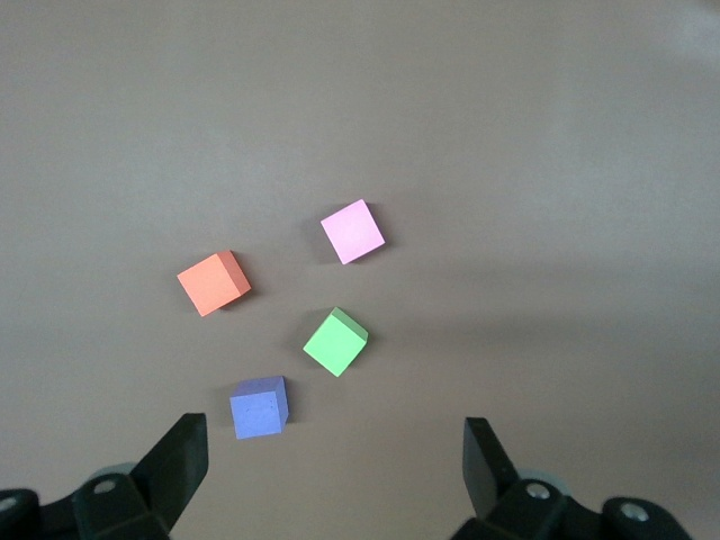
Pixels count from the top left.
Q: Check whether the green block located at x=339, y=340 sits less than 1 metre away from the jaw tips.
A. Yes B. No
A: A
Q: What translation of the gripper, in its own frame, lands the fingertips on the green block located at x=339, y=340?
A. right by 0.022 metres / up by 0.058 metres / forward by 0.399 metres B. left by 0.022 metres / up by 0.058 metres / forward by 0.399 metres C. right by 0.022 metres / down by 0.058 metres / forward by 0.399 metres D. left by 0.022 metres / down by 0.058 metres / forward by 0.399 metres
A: D
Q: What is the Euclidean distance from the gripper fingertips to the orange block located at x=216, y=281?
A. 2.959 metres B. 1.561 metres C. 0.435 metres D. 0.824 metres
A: C
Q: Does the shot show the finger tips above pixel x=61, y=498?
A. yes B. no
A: A
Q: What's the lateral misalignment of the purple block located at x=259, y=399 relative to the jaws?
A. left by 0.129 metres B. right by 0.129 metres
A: A
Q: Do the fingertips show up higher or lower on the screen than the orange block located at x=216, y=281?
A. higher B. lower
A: B
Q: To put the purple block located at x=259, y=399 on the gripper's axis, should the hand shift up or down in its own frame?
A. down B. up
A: A
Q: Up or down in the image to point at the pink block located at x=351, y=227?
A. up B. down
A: A
